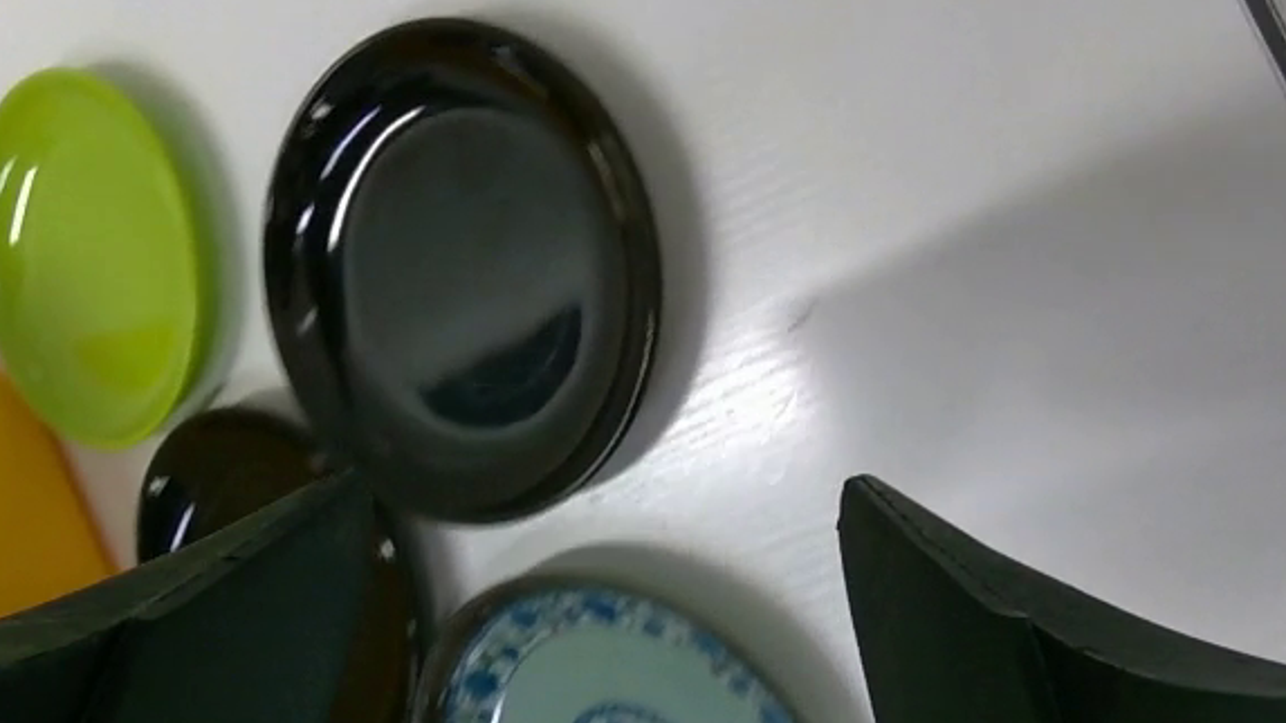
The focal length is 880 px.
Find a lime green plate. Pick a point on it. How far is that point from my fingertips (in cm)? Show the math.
Where the fingertips would meet: pixel (602, 493), depth ~ 14.9 cm
Lime green plate: pixel (86, 241), depth ~ 36.4 cm
Ahead = object depth - fingertip depth = 36.4 - 14.9 = 21.5 cm
Right of the fingertips ~ -22.4 cm
Down from the fingertips ~ -7.7 cm
Total distance = sqrt(ahead**2 + right**2 + down**2) = sqrt(21.5**2 + (-22.4)**2 + (-7.7)**2) = 32.0 cm
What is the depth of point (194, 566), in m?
0.10
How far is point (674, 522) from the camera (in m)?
0.26
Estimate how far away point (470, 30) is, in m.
0.24
